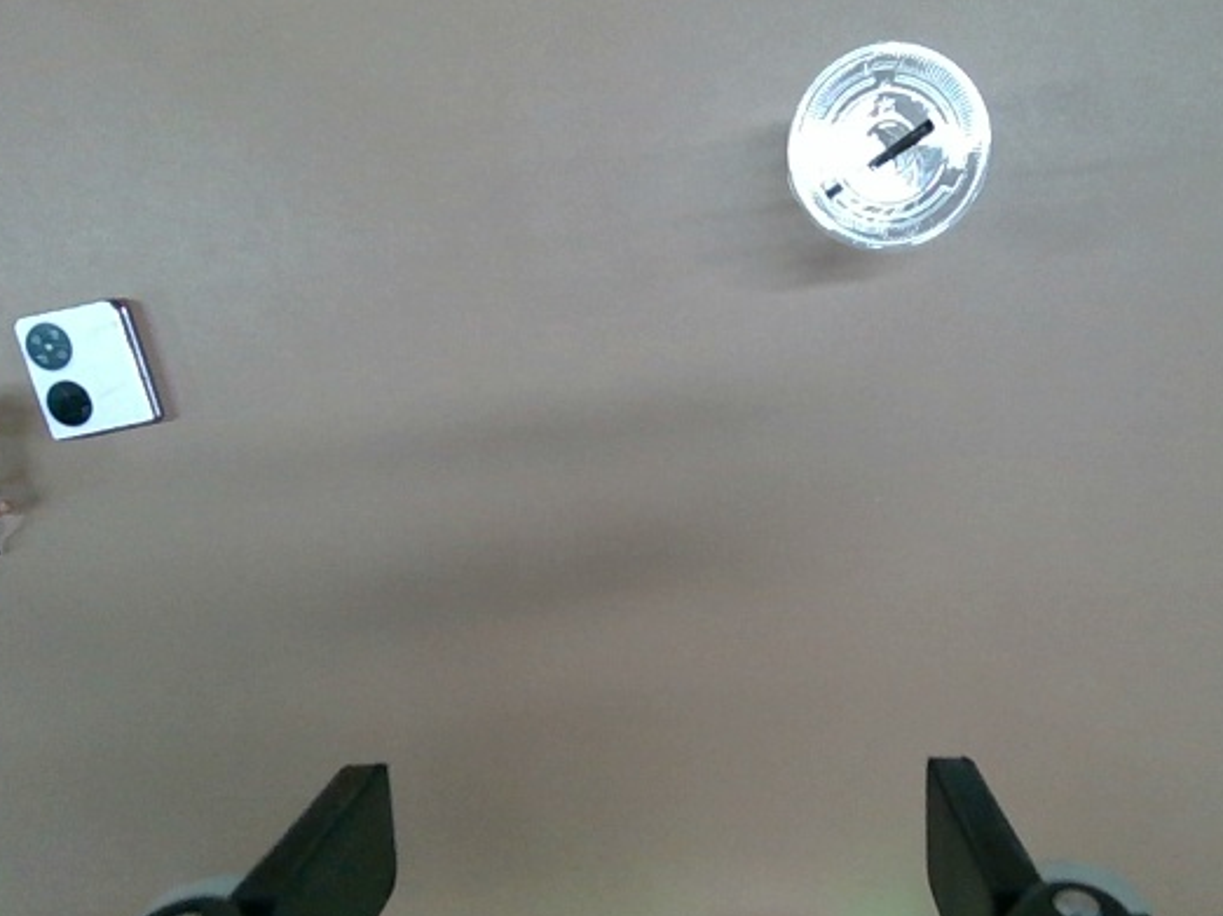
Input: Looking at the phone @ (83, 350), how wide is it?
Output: 8.2 cm
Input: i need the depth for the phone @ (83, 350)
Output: 60.5 cm
